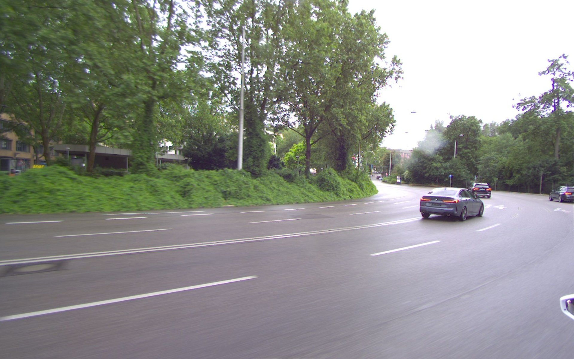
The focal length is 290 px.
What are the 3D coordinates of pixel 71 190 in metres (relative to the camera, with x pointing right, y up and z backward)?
(-11.23, -0.45, -15.14)

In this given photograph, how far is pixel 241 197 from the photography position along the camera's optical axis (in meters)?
20.5

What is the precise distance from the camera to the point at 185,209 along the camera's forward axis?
15452mm

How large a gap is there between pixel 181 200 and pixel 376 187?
122 feet

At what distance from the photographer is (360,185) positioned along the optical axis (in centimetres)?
3534

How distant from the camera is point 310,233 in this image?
884 cm

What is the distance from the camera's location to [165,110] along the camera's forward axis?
162 feet

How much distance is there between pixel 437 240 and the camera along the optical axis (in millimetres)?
8004

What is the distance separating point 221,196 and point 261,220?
29.1ft

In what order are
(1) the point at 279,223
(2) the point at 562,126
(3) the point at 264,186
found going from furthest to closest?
(2) the point at 562,126 > (3) the point at 264,186 > (1) the point at 279,223

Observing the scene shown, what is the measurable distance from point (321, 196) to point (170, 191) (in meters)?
13.1

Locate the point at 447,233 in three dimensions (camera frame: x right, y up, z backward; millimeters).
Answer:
(4949, -1558, -9209)

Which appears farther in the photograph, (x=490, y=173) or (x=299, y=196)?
(x=490, y=173)

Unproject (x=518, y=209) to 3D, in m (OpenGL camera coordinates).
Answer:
(13.36, -1.55, -17.15)

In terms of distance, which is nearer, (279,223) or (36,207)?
(279,223)

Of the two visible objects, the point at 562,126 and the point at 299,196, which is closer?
the point at 299,196

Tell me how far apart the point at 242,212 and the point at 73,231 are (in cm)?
683

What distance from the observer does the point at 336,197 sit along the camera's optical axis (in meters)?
27.9

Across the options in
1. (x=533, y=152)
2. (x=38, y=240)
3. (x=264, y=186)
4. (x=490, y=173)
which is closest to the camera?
(x=38, y=240)

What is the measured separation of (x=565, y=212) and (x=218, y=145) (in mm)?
31213

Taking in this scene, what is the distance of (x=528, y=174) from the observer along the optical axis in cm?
5052

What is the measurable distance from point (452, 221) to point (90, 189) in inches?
699

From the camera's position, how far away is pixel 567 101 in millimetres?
48569
